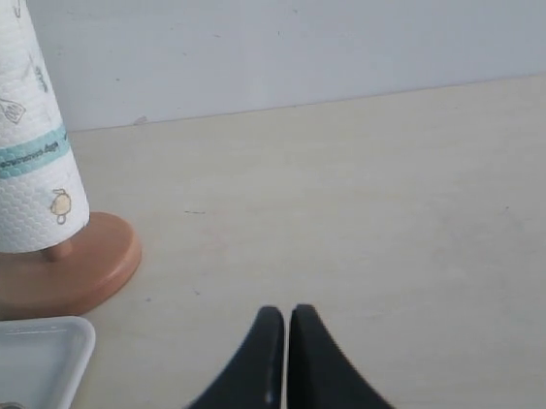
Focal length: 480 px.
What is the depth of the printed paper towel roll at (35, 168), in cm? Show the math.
Physical size ~ 14.6 cm
Edge pixels: (35, 35), (35, 250)
Size in the image = 250 - 35 = 215 px
Depth = focal length * physical size / size in the image = 480 * 14.6 / 215 = 32.6 cm
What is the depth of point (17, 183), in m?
0.315
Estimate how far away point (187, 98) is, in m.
0.648
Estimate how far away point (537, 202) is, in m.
0.422
